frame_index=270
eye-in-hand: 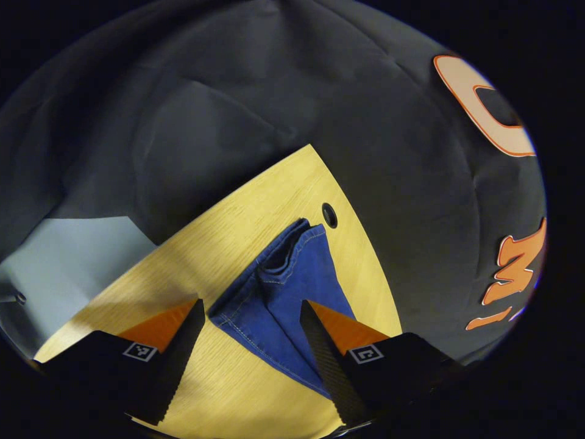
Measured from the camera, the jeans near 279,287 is 21.0 cm away.
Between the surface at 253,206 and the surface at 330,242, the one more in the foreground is the surface at 253,206.
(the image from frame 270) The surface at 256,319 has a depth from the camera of 17.7 cm.
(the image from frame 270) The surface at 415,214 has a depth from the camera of 43.4 cm.
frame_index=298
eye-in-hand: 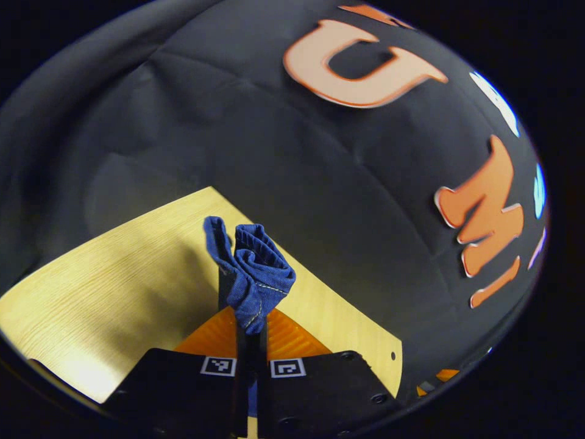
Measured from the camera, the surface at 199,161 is 45.8 cm away.
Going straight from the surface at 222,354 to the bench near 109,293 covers 24.2 cm.
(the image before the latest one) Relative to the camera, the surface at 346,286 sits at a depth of 37.7 cm.
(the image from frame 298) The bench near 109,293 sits 16.2 cm from the camera.
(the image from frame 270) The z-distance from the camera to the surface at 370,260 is 51.4 cm.
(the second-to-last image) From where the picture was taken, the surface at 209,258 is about 17.9 cm away.
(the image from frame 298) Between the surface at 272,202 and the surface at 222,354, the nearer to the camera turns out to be the surface at 222,354.
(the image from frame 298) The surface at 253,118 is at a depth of 38.1 cm.
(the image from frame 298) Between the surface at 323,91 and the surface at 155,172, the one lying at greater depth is the surface at 155,172.
